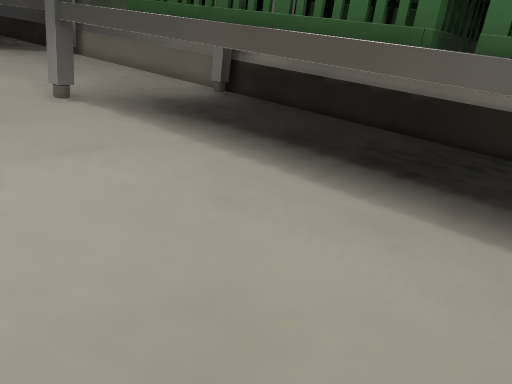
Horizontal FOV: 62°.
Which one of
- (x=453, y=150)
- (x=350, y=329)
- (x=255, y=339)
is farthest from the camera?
(x=453, y=150)

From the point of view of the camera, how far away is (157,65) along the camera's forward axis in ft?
5.11

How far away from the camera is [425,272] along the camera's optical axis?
409 millimetres

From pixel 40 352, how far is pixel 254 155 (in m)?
0.50

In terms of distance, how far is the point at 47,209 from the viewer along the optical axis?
1.428ft

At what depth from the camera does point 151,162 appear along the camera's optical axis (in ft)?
2.02

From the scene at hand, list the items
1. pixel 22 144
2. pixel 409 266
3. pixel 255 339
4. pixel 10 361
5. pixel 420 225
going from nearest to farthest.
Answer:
pixel 10 361
pixel 255 339
pixel 409 266
pixel 420 225
pixel 22 144

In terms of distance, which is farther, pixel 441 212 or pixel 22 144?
pixel 22 144

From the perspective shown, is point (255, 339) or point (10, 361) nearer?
point (10, 361)

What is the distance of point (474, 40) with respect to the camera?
65.4 centimetres

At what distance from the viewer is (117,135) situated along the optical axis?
72.7 centimetres

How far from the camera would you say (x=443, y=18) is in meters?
0.52

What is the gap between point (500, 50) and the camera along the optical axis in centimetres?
46.8

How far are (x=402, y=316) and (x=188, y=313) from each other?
0.547 ft

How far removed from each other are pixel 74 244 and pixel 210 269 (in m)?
0.12

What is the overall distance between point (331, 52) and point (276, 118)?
52.7cm

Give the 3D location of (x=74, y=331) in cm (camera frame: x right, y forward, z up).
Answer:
(-11.7, 27.7, -9.0)

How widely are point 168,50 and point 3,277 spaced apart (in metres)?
1.32

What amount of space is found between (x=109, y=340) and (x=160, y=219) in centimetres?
18.5

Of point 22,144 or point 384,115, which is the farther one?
point 384,115

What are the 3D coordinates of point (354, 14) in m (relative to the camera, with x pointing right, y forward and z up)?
(0.129, 0.561, 0.233)

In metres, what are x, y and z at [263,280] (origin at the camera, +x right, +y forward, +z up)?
(0.006, 0.361, -0.075)

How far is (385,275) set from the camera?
1.293 ft
